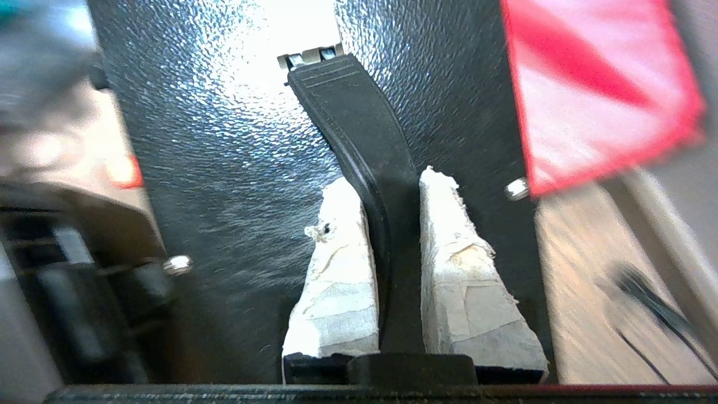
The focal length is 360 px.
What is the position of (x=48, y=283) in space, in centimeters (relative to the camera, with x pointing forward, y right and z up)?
(31.3, -27.1, -7.0)

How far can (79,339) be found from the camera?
313 millimetres

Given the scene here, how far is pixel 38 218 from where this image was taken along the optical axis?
0.342 m

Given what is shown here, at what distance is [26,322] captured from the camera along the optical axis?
0.296m

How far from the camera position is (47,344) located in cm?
30.0

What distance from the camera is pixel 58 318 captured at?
31.1 cm

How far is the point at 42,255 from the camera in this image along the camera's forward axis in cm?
32.5

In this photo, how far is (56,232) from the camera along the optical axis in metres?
0.351

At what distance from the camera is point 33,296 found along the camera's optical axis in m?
0.305

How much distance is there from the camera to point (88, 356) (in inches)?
12.30
